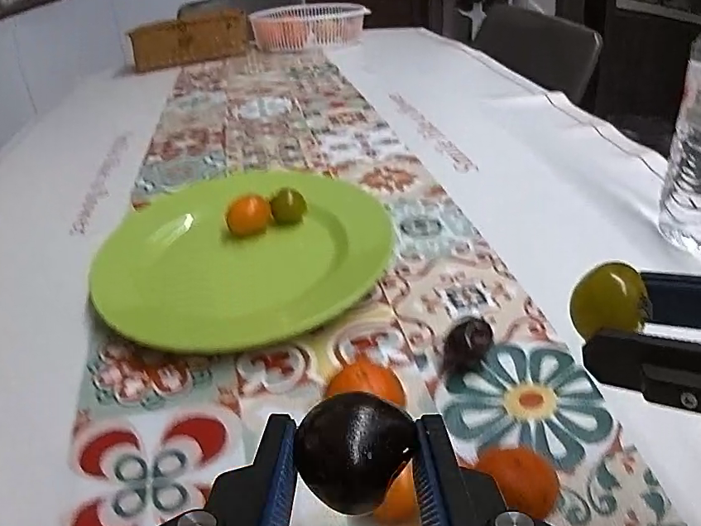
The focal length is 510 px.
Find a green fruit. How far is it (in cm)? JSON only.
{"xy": [610, 295], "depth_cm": 14.3}
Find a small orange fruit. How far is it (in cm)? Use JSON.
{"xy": [523, 475], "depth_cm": 18.7}
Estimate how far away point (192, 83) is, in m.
0.817
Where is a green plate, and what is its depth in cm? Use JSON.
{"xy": [174, 280], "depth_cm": 34.3}
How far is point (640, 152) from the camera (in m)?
0.520
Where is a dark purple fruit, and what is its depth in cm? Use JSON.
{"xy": [352, 445], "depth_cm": 10.8}
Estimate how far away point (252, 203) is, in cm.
37.3
